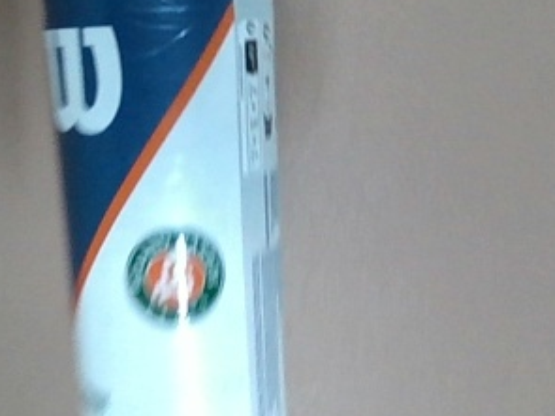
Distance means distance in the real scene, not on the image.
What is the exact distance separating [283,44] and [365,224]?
0.250 feet

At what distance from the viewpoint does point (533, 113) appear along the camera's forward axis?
10.99 inches

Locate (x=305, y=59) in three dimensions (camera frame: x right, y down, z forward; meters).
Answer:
(0.010, -0.054, 0.265)

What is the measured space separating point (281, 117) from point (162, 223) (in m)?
0.090

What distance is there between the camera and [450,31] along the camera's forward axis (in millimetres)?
268

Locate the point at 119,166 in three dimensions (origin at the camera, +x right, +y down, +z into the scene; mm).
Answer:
(-42, -11, 193)

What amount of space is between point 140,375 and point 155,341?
0.039 ft

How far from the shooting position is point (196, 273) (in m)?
0.199

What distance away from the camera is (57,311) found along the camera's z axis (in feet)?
0.932

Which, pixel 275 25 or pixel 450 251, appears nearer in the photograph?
pixel 275 25

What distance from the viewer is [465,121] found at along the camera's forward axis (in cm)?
27.7

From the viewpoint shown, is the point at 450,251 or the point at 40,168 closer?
the point at 40,168

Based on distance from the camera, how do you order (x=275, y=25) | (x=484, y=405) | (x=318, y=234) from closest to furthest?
1. (x=275, y=25)
2. (x=318, y=234)
3. (x=484, y=405)

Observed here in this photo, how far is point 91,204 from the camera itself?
20.0 cm

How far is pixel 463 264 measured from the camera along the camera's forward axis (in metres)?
0.293

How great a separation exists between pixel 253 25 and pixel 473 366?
7.23 inches

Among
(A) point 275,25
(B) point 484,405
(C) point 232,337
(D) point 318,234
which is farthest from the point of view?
(B) point 484,405

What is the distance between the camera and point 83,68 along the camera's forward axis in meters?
0.191

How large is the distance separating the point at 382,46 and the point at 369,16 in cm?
1.2

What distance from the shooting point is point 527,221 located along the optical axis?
0.953ft

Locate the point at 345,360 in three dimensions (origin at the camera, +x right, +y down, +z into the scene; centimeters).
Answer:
(2.8, 6.3, 30.2)

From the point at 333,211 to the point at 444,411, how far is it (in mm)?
103

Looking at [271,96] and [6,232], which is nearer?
[271,96]
